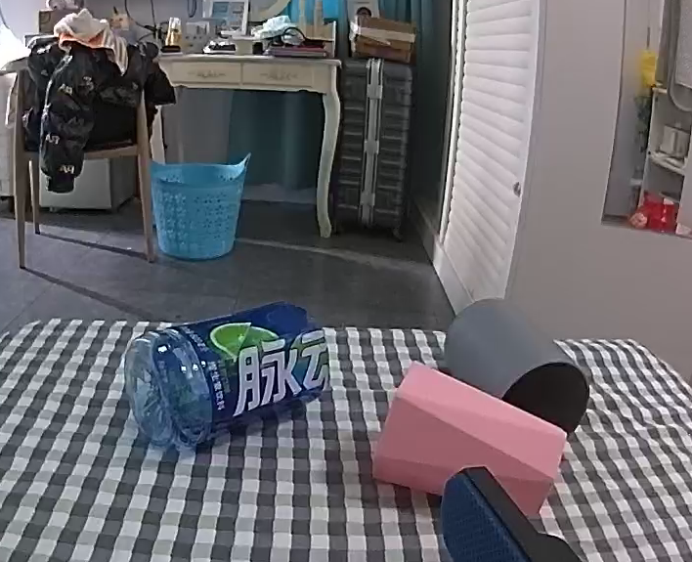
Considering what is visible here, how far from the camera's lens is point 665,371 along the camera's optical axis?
19.71 inches

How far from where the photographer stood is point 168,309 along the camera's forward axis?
5.555 ft

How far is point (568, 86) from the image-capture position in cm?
116.4

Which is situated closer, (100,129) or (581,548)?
(581,548)

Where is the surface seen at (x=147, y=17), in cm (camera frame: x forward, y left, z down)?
(251.0, 87.1, -124.8)

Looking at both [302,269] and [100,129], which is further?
[302,269]

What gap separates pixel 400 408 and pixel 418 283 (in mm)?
1784

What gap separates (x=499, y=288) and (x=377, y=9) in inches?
64.29

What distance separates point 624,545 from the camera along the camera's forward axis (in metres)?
0.294

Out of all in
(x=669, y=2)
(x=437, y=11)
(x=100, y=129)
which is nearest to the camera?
(x=669, y=2)

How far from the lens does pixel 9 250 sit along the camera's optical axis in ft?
6.567

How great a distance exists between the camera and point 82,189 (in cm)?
243.3

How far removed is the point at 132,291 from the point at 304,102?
1.207 metres

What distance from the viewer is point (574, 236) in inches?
50.36

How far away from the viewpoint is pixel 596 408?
1.421 feet

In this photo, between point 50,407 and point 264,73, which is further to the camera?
point 264,73

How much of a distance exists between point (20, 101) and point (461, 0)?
4.897 ft

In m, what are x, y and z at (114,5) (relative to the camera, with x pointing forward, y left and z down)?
(2.477, 1.023, -1.321)

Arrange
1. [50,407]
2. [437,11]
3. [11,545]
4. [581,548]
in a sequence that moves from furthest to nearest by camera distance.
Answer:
[437,11] > [50,407] > [581,548] > [11,545]

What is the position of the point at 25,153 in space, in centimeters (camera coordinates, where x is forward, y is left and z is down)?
(170.4, 100.6, -42.3)

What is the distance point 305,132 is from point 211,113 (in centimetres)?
44.5

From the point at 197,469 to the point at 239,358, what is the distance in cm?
6.8

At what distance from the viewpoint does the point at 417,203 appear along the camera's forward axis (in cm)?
250.1
